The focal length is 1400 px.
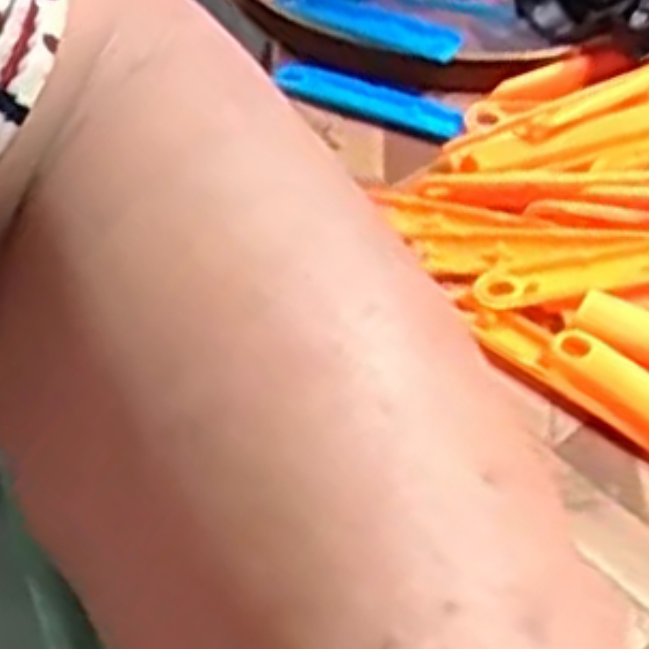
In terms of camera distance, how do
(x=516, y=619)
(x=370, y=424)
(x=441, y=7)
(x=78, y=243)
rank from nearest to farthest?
(x=516, y=619)
(x=370, y=424)
(x=78, y=243)
(x=441, y=7)

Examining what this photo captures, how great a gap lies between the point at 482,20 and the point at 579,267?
128 millimetres

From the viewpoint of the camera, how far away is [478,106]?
1.495ft

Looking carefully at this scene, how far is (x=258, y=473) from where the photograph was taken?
0.676ft

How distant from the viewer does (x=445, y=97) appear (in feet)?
1.521

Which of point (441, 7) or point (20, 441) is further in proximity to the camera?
point (441, 7)

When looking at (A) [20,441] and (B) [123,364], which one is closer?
(B) [123,364]

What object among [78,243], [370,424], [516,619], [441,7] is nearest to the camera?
[516,619]

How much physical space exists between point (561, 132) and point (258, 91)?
0.592 feet

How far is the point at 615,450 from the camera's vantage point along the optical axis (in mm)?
358

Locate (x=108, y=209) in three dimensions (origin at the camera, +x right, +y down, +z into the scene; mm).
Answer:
(-38, -20, 242)

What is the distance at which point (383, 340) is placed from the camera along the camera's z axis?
8.65 inches

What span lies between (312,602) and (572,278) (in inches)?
8.44

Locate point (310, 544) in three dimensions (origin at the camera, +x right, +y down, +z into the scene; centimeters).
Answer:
(-0.2, 3.0, 19.7)

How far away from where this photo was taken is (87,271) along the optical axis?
23.6cm

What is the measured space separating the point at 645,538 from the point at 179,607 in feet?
0.515

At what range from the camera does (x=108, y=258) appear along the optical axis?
235 mm

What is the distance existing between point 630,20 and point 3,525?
72.3cm

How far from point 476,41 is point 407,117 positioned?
1.35 inches

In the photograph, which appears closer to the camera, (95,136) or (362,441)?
(362,441)

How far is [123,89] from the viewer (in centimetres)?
25.4

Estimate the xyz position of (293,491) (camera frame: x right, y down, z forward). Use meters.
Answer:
(-0.005, 0.024, 0.203)

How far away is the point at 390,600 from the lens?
7.39 inches
